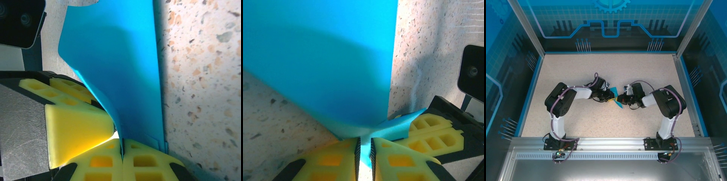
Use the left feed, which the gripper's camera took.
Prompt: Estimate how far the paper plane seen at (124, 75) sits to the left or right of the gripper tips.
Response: 1 millimetre right

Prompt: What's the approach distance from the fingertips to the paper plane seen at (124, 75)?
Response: 23 millimetres

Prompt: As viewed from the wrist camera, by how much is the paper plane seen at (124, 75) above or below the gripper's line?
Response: 40 millimetres up

